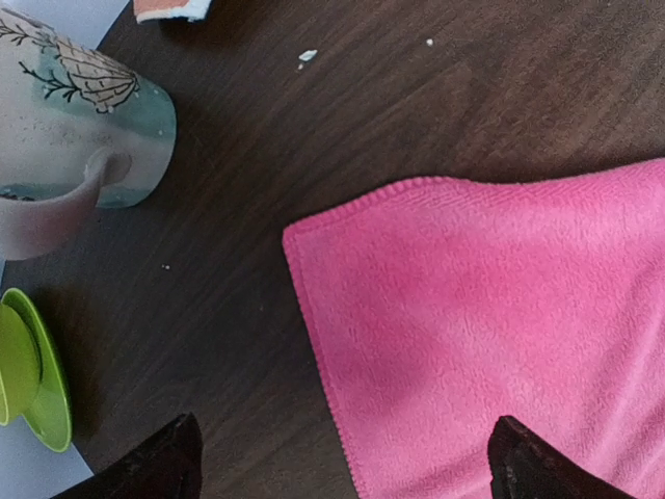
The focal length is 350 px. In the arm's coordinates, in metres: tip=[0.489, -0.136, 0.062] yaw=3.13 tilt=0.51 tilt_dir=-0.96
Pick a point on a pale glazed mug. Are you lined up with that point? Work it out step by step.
Pale glazed mug: pixel (88, 127)
Going straight down, the gripper lands at: (380, 386)
Gap right in the picture ≈ -0.102 m
Gap up in the picture ≈ 0.105 m
Picture right, in the arm's axes = (cos(yaw), sin(yaw)) = (cos(3.13), sin(3.13)) = (-1.000, 0.012)
Picture up, in the arm's axes = (-sin(yaw), cos(yaw)) = (-0.012, -1.000)
Move = gap right × picture right + gap up × picture up = -0.102 × (-1.000, 0.012) + 0.105 × (-0.012, -1.000) = (0.101, -0.106) m
New position = tip + move = (0.489, -0.136) + (0.101, -0.106) = (0.590, -0.242) m
Distance to move = √(0.101² + (-0.106)²) = 0.146 m
Lined up (within 0.02 m)? 0.146 ≥ 0.02, so no
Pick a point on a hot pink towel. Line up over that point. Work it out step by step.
Hot pink towel: pixel (464, 304)
Going straight down, the gripper lands at: (380, 386)
Gap right in the picture ≈ 0.033 m
Gap up in the picture ≈ 0.035 m
Picture right, in the arm's axes = (cos(yaw), sin(yaw)) = (cos(3.13), sin(3.13)) = (-1.000, 0.012)
Picture up, in the arm's axes = (-sin(yaw), cos(yaw)) = (-0.012, -1.000)
Move = gap right × picture right + gap up × picture up = 0.033 × (-1.000, 0.012) + 0.035 × (-0.012, -1.000) = (-0.033, -0.035) m
New position = tip + move = (0.489, -0.136) + (-0.033, -0.035) = (0.456, -0.171) m
Distance to move = √((-0.033)² + (-0.035)²) = 0.048 m
Already lined up (within 0.02 m)? 0.048 ≥ 0.02, so no
